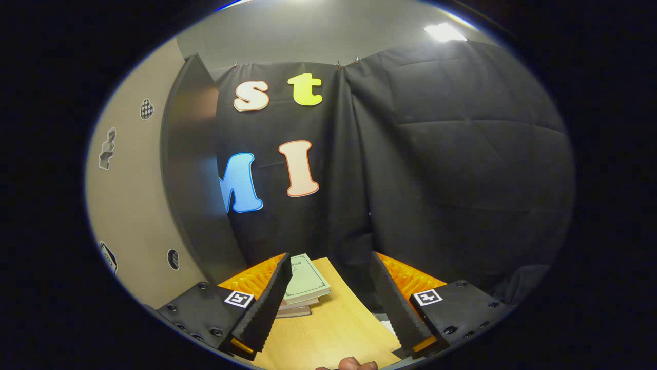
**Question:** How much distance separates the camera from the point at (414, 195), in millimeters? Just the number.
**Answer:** 581

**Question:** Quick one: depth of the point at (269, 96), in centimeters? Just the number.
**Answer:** 70.4

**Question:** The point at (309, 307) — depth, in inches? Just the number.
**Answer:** 17.4

